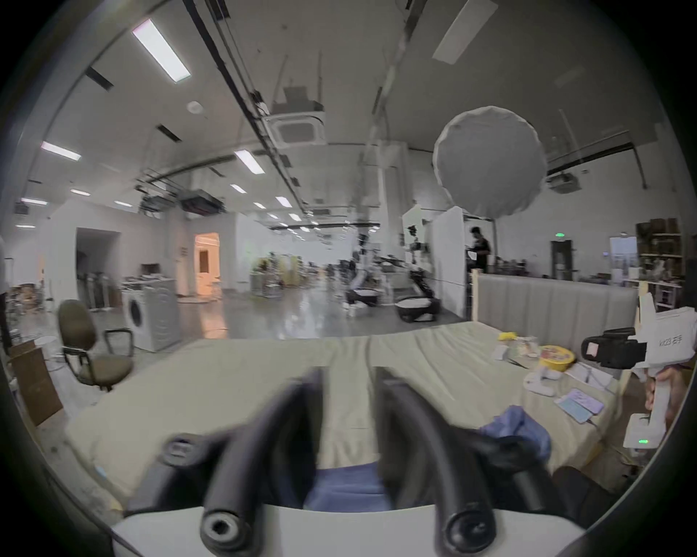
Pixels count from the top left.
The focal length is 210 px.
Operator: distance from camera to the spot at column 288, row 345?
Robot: About 43.9 inches from the camera.
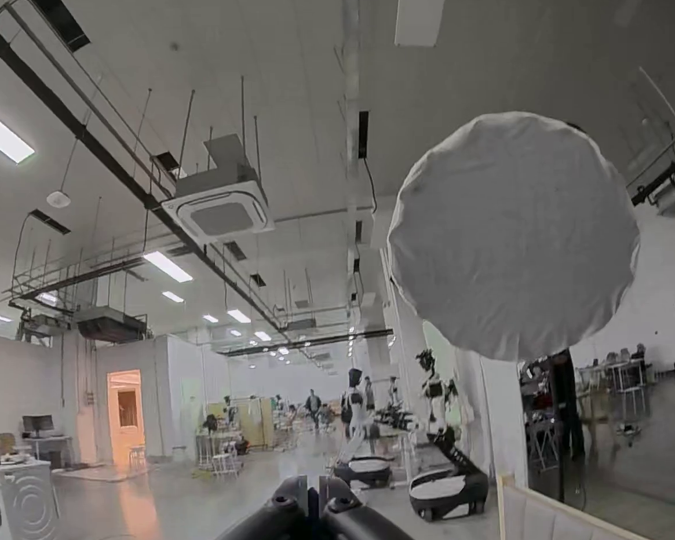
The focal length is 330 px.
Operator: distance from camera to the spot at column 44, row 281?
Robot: About 235.7 inches from the camera.
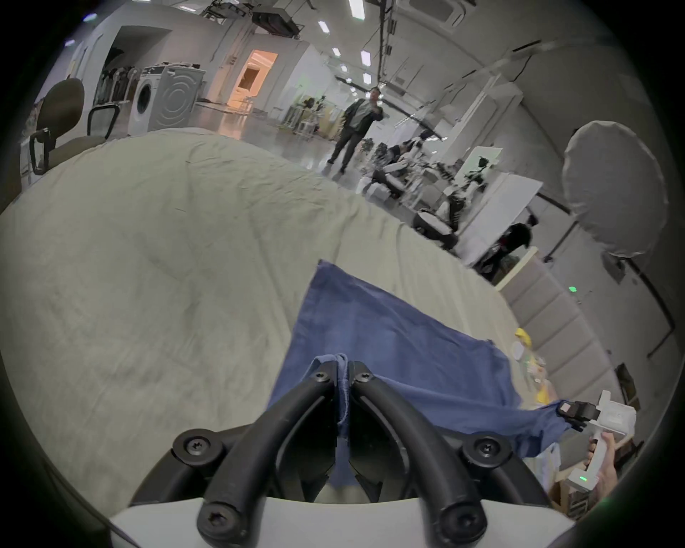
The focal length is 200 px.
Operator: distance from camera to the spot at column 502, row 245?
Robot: About 121.9 inches from the camera.
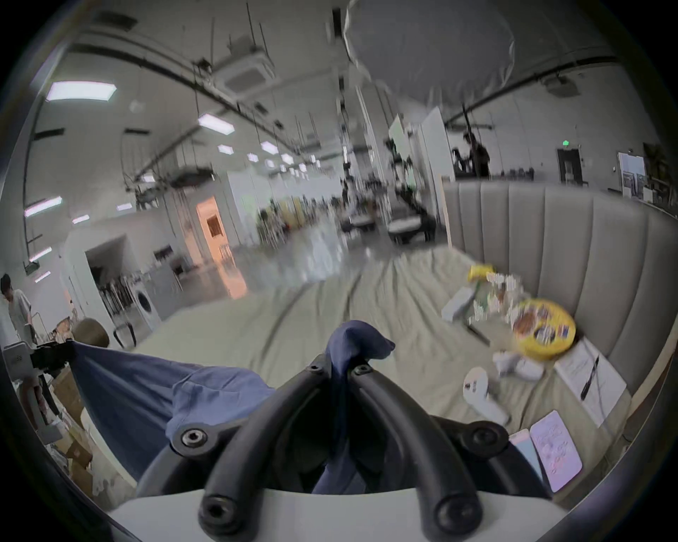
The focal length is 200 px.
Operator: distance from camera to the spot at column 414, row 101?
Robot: About 179.9 inches from the camera.
